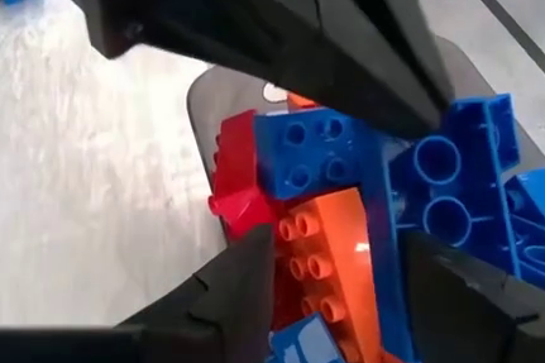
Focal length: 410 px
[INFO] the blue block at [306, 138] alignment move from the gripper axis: left by 0.005 m, then up by 0.015 m
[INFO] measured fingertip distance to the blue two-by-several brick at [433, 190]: 0.031 m
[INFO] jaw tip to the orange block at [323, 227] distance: 0.039 m
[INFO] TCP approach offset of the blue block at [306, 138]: 0.052 m
